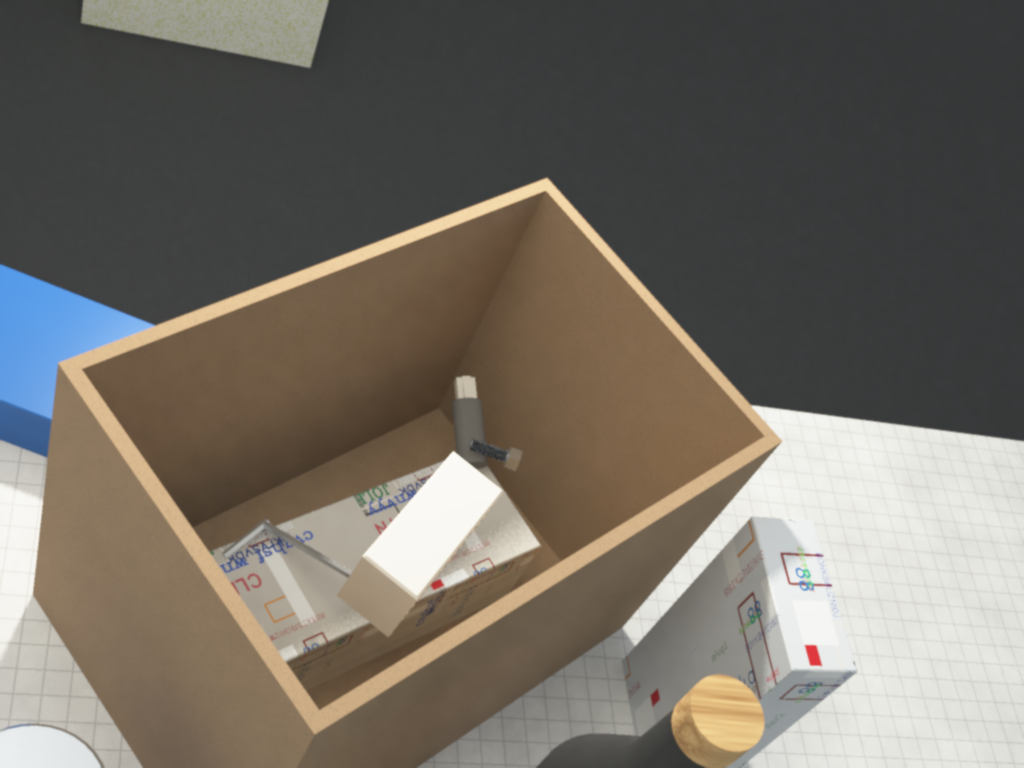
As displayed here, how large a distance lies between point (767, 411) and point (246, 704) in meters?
0.560

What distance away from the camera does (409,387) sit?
85.8cm

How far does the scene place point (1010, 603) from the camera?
0.991 meters

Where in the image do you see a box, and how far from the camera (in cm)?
(749,631), 70.8 cm

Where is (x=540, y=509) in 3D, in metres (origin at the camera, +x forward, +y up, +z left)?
(0.876, -0.082, -0.019)

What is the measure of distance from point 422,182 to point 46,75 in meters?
0.549

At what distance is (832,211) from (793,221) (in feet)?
0.310

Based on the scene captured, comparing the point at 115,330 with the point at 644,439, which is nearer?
the point at 644,439

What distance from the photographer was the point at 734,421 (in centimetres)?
71.4

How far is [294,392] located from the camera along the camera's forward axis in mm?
753

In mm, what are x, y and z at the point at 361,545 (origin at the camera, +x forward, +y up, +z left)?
(761, -91, 85)

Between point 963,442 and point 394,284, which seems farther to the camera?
point 963,442

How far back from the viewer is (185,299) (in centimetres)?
174.2

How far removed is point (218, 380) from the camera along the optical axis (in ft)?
2.241

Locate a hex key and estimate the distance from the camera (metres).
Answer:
[287, 539], 0.726 metres

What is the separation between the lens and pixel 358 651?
0.765 meters

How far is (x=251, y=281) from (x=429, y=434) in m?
0.950

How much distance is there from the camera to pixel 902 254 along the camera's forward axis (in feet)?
7.497

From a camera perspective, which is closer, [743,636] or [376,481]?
[743,636]
